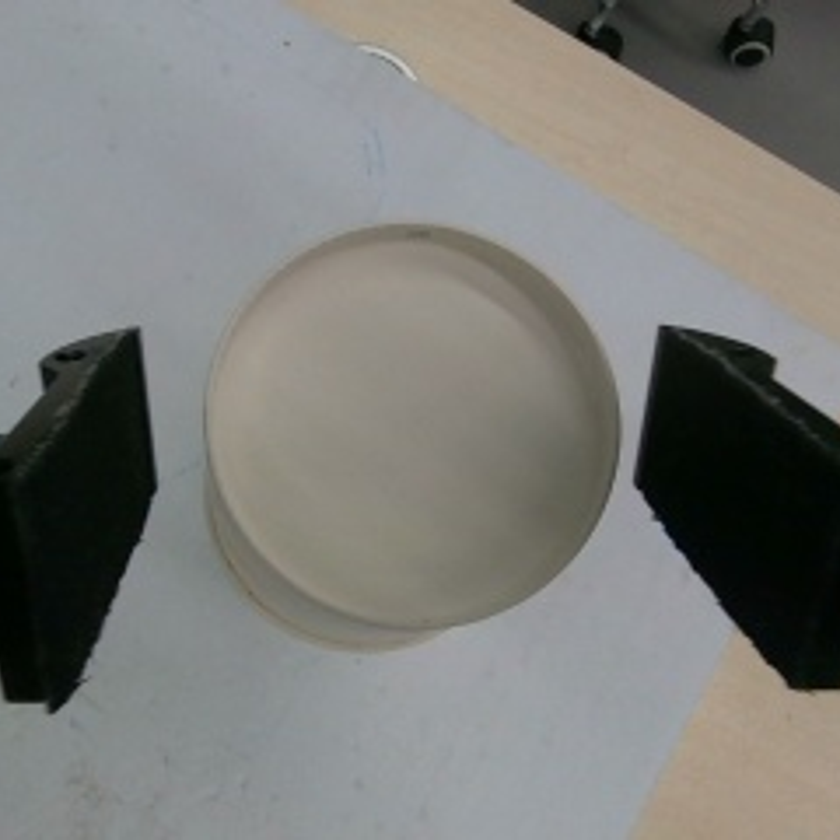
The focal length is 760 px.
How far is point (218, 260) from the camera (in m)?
0.293
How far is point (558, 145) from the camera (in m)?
0.316
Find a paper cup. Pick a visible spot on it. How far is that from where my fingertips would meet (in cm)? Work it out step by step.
Where the fingertips would meet: pixel (395, 463), depth ~ 11.2 cm
Paper cup: pixel (414, 400), depth ~ 10.2 cm
Ahead = object depth - fingertip depth = 10.2 - 11.2 = -1.0 cm
Right of the fingertips ~ 0.2 cm
Down from the fingertips ~ -0.9 cm
Distance = sqrt(ahead**2 + right**2 + down**2) = sqrt((-1.0)**2 + 0.2**2 + (-0.9)**2) = 1.4 cm
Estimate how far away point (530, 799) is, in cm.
25.6
